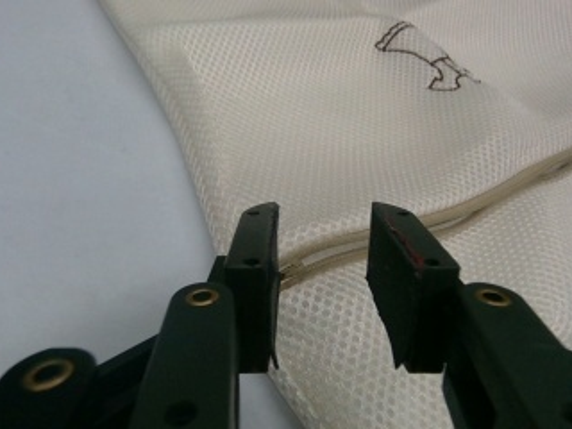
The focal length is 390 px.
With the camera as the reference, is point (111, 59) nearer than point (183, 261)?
No

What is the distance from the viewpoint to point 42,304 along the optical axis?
0.148 meters

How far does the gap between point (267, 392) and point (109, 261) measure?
0.084 m

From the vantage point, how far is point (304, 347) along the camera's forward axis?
0.130 m

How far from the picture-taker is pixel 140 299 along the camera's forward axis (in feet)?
0.512

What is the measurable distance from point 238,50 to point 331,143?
0.080 meters

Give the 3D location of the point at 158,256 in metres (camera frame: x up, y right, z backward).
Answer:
(-0.018, -0.056, -0.168)

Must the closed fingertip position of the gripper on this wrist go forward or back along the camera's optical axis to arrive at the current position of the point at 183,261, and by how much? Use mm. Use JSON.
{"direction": "forward", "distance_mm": 56}

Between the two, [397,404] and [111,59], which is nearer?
[397,404]

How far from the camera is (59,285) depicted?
0.153 m

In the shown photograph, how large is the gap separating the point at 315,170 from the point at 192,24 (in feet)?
0.388

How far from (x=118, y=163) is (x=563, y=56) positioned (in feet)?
1.082

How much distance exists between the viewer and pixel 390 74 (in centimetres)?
25.1

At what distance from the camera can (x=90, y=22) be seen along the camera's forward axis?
0.842 feet

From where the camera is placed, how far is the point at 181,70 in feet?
0.695

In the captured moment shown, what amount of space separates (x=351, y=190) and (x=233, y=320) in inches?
5.39

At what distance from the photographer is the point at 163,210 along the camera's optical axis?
0.599 ft

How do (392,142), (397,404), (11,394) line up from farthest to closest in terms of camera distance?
(392,142), (397,404), (11,394)

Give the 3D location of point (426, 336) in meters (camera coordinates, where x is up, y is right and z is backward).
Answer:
(-0.025, 0.028, -0.077)

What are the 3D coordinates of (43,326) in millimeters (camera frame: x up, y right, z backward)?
(-42, -90, -143)

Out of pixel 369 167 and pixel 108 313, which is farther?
pixel 369 167

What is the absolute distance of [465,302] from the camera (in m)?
0.069

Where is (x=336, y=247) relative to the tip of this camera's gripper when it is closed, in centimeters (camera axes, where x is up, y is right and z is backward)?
(-0.8, 1.1, -5.2)

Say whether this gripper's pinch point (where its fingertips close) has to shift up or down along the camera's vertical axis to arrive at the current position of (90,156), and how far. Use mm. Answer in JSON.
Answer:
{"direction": "up", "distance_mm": 36}

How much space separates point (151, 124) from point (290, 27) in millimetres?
110

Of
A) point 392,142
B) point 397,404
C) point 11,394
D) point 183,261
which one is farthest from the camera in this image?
point 392,142

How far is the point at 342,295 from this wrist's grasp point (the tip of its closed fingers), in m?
0.043
